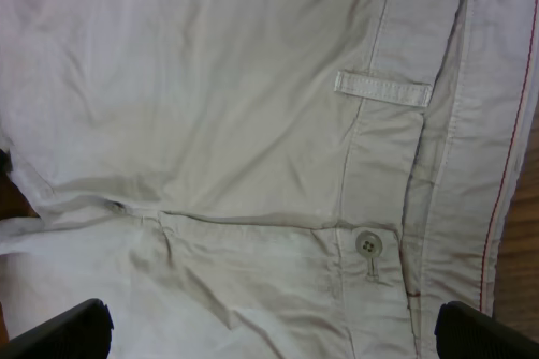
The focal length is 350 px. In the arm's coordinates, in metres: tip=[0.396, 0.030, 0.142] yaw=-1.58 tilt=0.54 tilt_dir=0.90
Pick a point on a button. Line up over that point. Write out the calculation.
Button: pixel (368, 245)
Where the gripper would land: (371, 223)
Gap right in the picture: about -0.001 m
Gap up in the picture: about -0.015 m
Picture right, in the arm's axes = (cos(yaw), sin(yaw)) = (cos(-1.58), sin(-1.58)) = (-0.009, -1.000)
Picture up, in the arm's axes = (-sin(yaw), cos(yaw)) = (1.000, -0.009)
Move = gap right * picture right + gap up * picture up = -0.001 * (-0.009, -1.000) + (-0.015) * (1.000, -0.009) = (-0.015, 0.001) m
Target = tip + move = (0.396, 0.030) + (-0.015, 0.001) = (0.381, 0.031) m
Distance to move = sqrt((-0.015)^2 + 0.001^2) = 0.015 m
Lined up already (within 0.02 m)? 0.015 < 0.02, so yes
